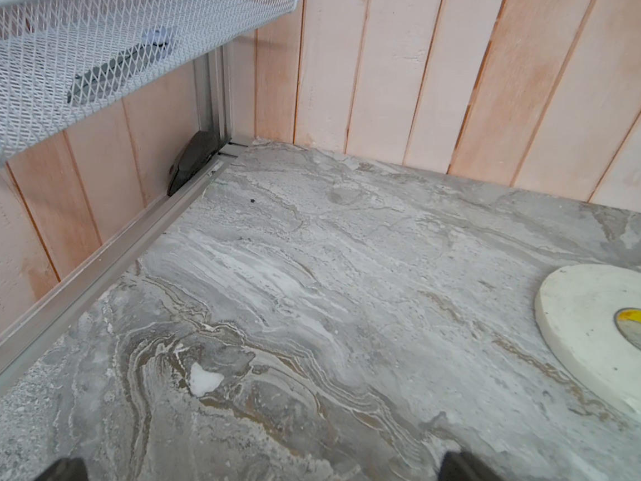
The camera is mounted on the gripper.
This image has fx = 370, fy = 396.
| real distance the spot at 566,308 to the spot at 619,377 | 48 mm |
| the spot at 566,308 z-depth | 276 mm |
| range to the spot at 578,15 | 350 mm |
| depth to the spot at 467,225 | 359 mm |
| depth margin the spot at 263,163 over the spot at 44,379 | 218 mm |
